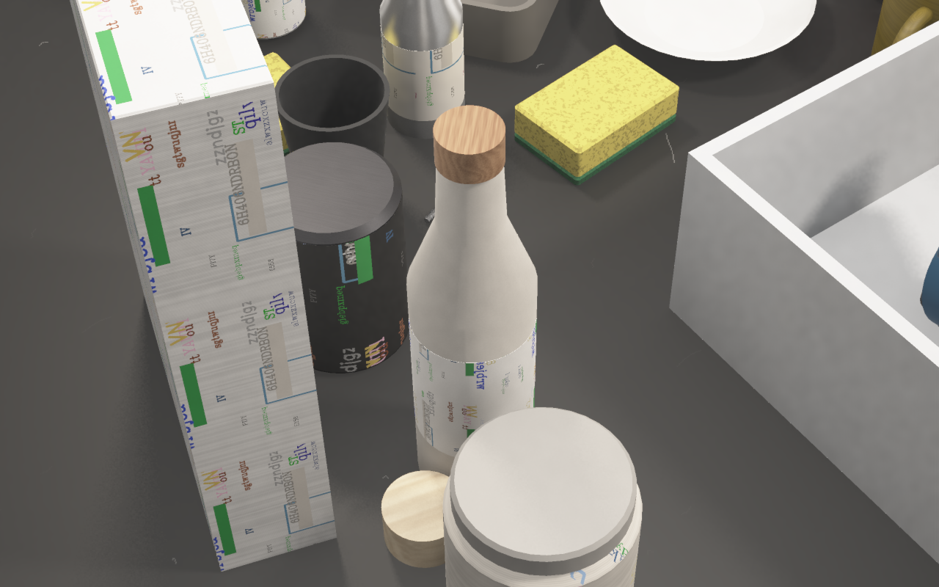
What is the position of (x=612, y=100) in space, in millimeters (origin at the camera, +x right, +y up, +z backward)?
(88, 118, -966)

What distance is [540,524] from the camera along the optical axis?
673 millimetres

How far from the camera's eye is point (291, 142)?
89.9cm

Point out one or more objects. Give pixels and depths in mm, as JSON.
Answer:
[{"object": "box", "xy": [216, 259], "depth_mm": 624}, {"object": "jar", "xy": [541, 505], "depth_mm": 680}]

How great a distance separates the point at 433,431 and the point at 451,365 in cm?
5.9

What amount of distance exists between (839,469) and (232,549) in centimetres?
31.2

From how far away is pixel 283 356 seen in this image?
2.231 ft

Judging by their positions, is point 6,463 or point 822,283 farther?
point 6,463

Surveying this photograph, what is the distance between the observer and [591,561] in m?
0.673

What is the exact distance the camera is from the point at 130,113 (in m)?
0.559

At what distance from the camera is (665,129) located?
99.1 cm

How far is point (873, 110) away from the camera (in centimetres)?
87.2

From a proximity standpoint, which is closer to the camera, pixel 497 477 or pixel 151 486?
pixel 497 477

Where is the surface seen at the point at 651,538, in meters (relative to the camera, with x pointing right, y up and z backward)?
(0.091, -0.123, -0.791)

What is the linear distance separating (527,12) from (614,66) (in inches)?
2.72

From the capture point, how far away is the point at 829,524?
79.5 centimetres

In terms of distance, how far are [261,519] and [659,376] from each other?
0.771 feet

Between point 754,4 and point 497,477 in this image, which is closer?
point 497,477
